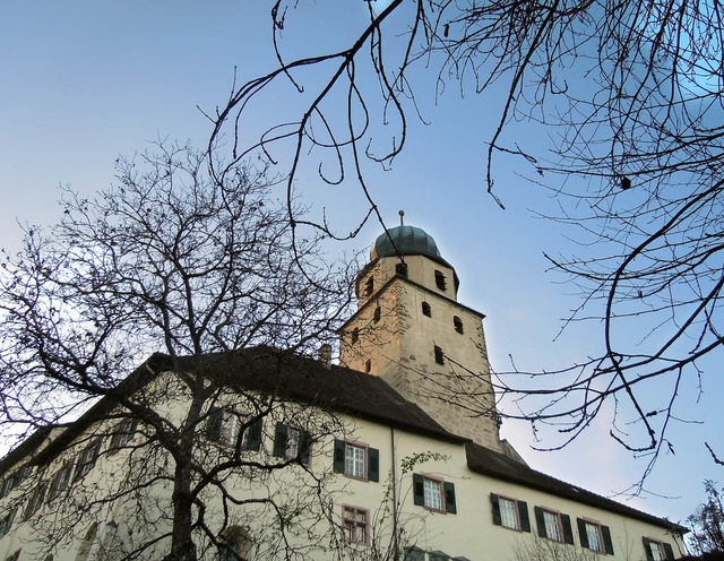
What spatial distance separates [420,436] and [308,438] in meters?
10.4

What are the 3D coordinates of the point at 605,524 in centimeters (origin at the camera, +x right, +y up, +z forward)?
(813, -813, 2114)

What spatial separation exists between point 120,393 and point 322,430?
3766 mm

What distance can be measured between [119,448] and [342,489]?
22.9 ft

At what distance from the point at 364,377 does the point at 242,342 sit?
14082mm

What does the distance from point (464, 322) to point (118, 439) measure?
798 inches

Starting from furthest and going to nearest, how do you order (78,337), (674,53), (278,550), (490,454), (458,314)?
(458,314) → (490,454) → (278,550) → (78,337) → (674,53)

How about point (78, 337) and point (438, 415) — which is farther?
point (438, 415)

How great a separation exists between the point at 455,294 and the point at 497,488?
1482 cm

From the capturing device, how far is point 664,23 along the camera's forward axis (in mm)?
2809

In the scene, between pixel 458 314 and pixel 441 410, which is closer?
pixel 441 410

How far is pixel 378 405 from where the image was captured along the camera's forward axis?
65.4 ft

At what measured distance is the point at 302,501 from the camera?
1473 cm

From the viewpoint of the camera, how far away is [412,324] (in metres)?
28.3

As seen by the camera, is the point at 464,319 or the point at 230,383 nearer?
the point at 230,383

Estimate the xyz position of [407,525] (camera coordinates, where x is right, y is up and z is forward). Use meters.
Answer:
(1.19, -6.34, 16.39)

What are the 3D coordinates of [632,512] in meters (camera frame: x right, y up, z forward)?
(9.59, -8.23, 22.44)

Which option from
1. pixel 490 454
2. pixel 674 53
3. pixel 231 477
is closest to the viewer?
pixel 674 53

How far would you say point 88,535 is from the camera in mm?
13781

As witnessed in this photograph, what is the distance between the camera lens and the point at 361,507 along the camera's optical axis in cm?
1616

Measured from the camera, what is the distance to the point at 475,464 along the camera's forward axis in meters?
19.3

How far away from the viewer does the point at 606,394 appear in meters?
2.91

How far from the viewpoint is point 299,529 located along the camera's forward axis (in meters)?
14.3
